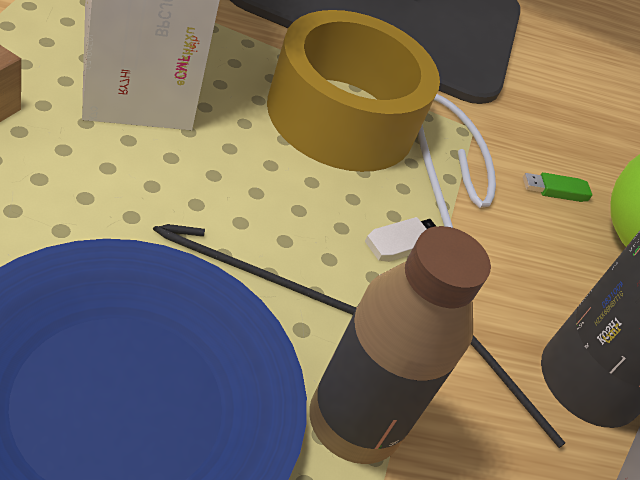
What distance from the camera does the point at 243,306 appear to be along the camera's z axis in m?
0.410

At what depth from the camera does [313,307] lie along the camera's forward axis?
44.5 centimetres

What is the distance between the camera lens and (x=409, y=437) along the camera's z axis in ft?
1.345

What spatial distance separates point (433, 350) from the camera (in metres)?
0.328

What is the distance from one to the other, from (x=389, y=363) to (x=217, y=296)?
11.2cm

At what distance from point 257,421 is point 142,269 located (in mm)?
95

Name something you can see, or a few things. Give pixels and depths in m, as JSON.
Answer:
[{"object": "bottle", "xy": [400, 347], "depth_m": 0.329}]

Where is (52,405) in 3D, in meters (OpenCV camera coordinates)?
(-0.116, 0.072, 0.365)

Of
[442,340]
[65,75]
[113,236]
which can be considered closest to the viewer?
[442,340]

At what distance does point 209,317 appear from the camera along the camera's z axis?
40.9cm

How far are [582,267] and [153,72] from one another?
284 millimetres

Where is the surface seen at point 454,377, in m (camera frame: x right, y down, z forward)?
(0.070, 0.072, 0.441)

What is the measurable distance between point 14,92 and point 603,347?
340mm

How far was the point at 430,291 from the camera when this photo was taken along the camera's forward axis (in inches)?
12.38

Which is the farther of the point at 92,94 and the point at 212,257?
the point at 92,94

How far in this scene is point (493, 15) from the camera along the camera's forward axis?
68.2 cm

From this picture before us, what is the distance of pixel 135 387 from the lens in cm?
38.2

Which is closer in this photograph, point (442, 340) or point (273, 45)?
point (442, 340)
